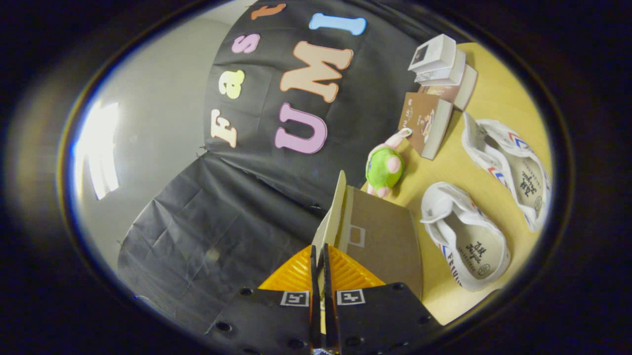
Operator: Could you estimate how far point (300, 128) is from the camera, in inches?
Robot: Measured from the camera, point (300, 128) is 37.2 in away.
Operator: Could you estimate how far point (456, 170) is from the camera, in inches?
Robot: Measured from the camera, point (456, 170) is 9.1 in away.
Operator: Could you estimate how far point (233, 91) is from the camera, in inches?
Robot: Measured from the camera, point (233, 91) is 34.7 in away.
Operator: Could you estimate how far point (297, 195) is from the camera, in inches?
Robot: Measured from the camera, point (297, 195) is 49.0 in away.
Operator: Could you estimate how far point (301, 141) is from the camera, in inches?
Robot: Measured from the camera, point (301, 141) is 39.6 in away.
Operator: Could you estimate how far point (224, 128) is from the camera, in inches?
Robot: Measured from the camera, point (224, 128) is 45.3 in away.
